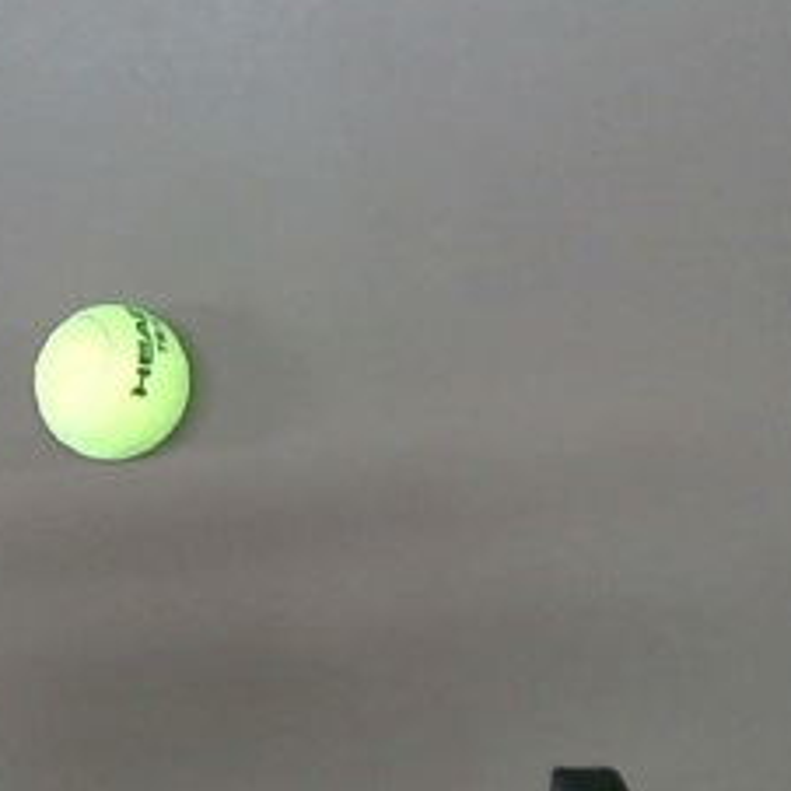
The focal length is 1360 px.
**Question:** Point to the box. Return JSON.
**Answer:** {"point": null}

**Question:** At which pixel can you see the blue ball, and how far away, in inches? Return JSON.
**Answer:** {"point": null, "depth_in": null}

